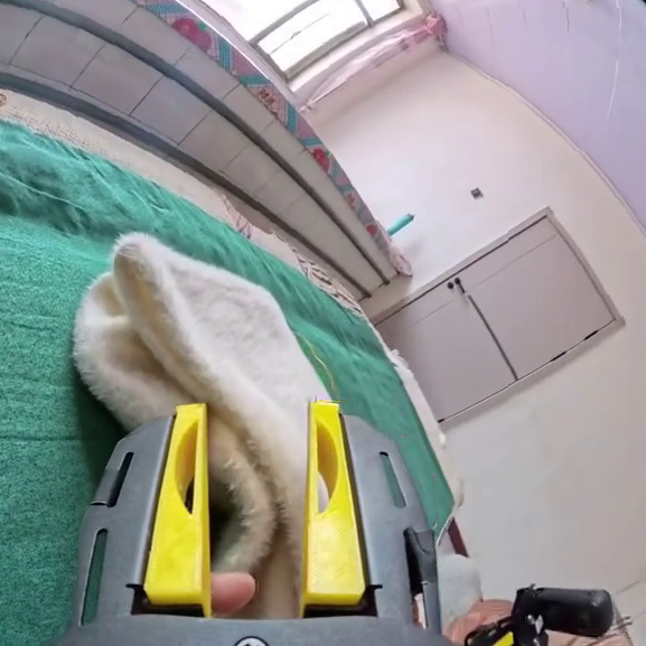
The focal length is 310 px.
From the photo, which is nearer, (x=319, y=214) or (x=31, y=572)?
(x=31, y=572)

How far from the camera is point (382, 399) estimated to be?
96.3cm

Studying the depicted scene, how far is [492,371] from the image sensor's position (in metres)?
2.74

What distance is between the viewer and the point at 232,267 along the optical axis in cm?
58.2

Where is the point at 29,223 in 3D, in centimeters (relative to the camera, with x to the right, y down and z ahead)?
(-31.6, -14.2, 25.6)

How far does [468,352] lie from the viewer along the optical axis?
2861 mm

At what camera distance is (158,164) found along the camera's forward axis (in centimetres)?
67.9

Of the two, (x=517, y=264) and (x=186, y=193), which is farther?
(x=517, y=264)

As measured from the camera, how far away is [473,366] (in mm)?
2820

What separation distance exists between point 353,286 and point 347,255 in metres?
0.52

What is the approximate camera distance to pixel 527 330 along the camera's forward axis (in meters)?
2.67

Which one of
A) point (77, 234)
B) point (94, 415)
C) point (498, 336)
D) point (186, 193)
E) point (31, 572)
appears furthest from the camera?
point (498, 336)

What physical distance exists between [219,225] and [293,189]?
118.2 cm

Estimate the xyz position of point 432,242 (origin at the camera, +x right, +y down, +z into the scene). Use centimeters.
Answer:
(110.4, -83.8, 315.8)

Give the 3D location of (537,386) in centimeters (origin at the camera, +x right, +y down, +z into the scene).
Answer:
(197.9, 43.8, 253.9)

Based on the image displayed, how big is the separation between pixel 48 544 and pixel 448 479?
4.657ft

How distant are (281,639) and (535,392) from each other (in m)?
3.21

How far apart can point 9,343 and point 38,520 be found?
5.40 inches

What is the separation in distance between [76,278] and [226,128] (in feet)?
4.07

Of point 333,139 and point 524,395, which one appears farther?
point 333,139

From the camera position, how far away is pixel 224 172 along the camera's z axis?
139.6 cm

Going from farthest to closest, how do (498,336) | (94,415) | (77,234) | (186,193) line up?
(498,336) → (186,193) → (77,234) → (94,415)

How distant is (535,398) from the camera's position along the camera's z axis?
2.53 meters
